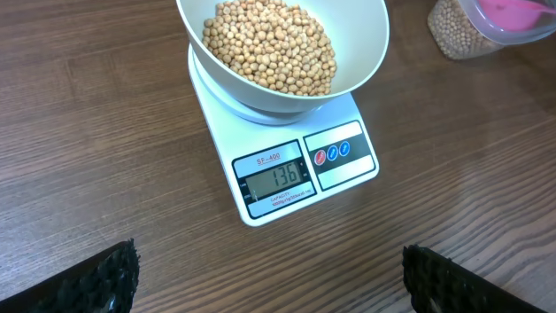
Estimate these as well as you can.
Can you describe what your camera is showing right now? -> A white bowl holding small round tan beads or beans sits on a white digital scale on a brown wood-grain table, with a clear container of similar pieces and a pink scoop at the upper right and dark gripper fingers at the bottom corners.
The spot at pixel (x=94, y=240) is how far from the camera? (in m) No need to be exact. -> 0.23 meters.
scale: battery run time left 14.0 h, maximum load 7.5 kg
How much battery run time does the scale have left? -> The scale has 14.0 h of battery run time left.
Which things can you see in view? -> I can see a digital scale, a white bowl of round tan pieces, a clear container with more of them, a pink scoop, a wood-grain table and two dark gripper fingers.
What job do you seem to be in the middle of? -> Weighing out small round tan pieces.
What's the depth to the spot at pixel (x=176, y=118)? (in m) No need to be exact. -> 0.27 meters.
